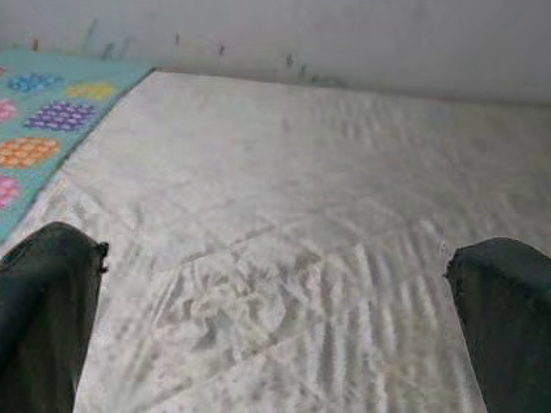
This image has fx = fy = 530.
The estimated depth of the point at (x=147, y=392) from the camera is 52.7 centimeters.
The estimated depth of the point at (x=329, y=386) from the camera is 56.2 centimeters.
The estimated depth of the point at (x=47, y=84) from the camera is 123.6 centimeters.
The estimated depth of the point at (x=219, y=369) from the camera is 56.4 centimeters.
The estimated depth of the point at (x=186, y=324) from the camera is 61.7 centimeters.
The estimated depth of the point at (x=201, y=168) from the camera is 96.6 centimeters.
